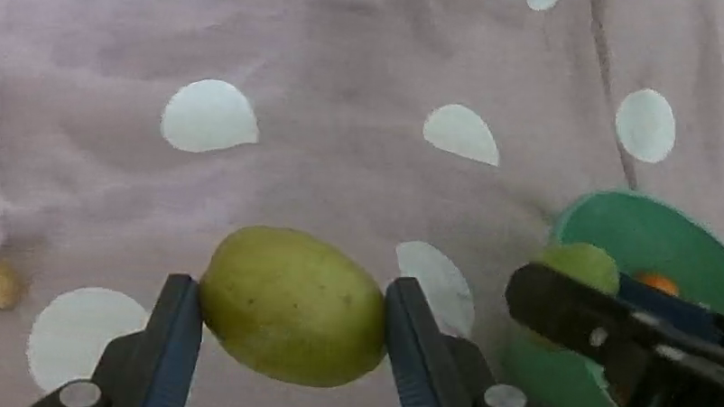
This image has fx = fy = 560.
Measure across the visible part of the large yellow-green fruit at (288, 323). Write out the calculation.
Physical size ≈ 3.1 cm
Endpoints: (265, 374), (326, 244)
Apparent size = sqrt((326 - 265)^2 + (374 - 244)^2) = 144 px
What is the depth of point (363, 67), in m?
0.41
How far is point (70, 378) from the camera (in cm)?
23.7
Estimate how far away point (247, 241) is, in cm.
11.8
